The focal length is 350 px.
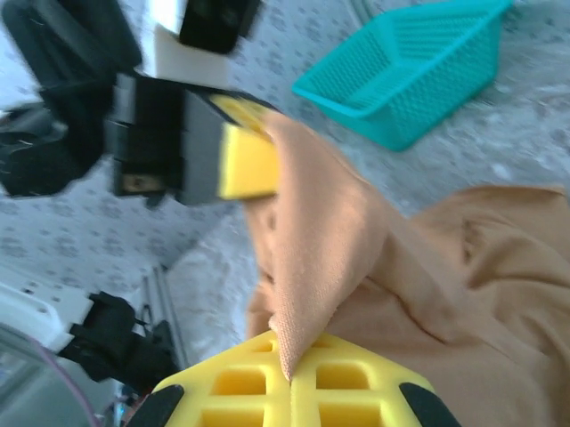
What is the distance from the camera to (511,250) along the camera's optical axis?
29.1 centimetres

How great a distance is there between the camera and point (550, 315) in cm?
23.5

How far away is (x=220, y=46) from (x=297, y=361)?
0.177 meters

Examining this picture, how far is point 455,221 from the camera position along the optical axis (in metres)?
0.351

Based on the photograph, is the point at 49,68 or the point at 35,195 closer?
the point at 49,68

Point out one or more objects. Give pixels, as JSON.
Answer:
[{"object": "basket", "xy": [410, 71]}]

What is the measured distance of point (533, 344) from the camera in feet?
0.742

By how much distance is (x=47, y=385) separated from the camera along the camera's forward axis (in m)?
0.680

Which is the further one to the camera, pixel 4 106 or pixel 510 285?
pixel 4 106

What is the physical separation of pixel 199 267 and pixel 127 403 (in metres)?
0.245

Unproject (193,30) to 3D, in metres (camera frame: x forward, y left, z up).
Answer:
(0.178, 0.048, 0.095)

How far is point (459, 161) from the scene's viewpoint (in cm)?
45.0

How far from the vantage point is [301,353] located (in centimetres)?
7.3

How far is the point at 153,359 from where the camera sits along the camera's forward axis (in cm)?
47.1

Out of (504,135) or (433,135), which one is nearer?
(504,135)

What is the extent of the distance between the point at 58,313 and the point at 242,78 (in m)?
0.550

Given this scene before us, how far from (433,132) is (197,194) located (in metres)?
0.449

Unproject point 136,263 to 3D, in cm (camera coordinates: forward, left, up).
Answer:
(75.6, 32.6, -10.9)
